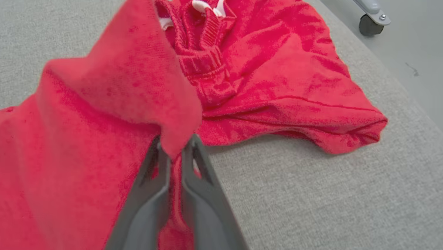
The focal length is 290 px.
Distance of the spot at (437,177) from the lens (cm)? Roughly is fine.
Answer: Approx. 24cm
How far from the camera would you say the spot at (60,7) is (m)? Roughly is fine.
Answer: Approx. 0.30m
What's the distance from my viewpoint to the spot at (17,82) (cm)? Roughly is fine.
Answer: Approx. 23cm
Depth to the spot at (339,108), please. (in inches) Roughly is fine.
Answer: Approx. 9in
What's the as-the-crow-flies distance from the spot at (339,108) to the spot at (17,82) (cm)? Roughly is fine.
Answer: Approx. 26cm
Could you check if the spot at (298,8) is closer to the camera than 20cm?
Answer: No
